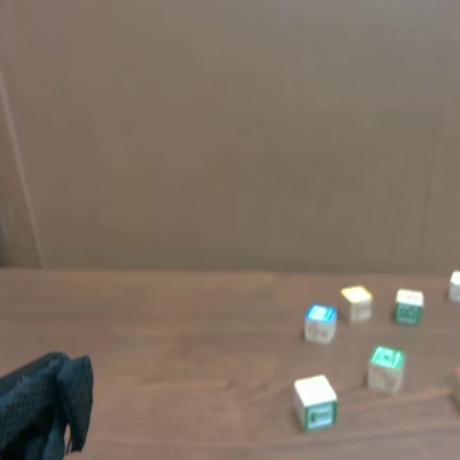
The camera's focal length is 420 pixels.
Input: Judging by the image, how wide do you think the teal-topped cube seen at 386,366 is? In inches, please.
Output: 1.3in
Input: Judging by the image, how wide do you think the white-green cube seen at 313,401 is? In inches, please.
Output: 1.5in
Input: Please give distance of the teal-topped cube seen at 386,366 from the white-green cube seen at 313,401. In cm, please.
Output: 8.6cm
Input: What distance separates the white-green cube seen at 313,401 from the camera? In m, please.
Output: 0.359m
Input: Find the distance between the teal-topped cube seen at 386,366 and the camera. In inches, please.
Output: 15.7in
